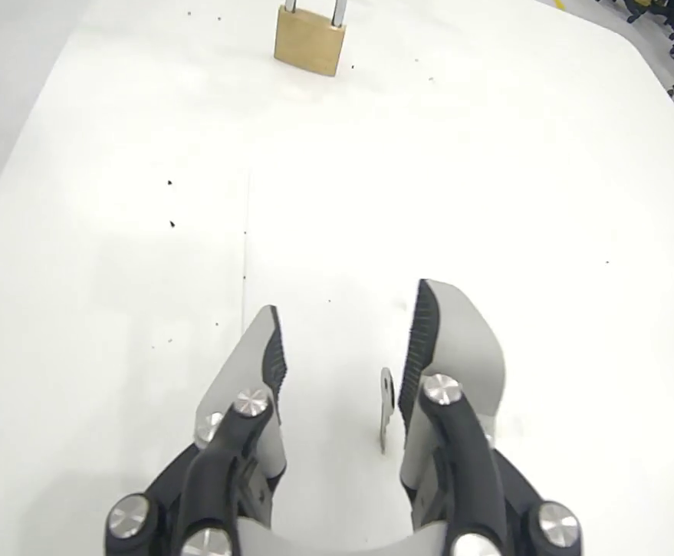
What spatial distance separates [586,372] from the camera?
7.87 inches

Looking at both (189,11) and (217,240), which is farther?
(189,11)

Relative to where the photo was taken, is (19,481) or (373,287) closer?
(19,481)

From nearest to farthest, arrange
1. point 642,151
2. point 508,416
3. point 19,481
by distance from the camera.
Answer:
point 19,481 → point 508,416 → point 642,151

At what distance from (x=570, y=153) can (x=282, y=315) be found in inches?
11.06

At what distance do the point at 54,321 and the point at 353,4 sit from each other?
355 millimetres

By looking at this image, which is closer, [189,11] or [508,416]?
[508,416]

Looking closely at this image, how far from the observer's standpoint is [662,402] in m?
0.205

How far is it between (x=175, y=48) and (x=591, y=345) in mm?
330

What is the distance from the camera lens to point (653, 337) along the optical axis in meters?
0.229

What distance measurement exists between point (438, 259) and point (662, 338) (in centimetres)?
16.1

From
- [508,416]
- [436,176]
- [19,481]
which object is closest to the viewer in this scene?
[19,481]

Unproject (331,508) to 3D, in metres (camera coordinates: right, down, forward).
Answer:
(-0.002, 0.090, 0.135)

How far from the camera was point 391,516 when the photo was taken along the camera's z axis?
0.454 feet

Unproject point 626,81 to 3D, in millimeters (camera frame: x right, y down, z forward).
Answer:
(321, -219, 412)

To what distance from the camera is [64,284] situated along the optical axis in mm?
155

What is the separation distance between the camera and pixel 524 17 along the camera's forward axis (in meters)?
0.422

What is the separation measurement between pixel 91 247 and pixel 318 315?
0.371ft

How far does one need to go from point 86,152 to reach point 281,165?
0.107 m

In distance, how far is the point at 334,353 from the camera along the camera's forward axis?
169 mm

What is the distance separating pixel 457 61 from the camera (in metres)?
0.332

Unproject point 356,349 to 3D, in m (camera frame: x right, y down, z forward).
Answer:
(0.009, 0.033, 0.172)

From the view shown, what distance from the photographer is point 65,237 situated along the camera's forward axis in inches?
6.55
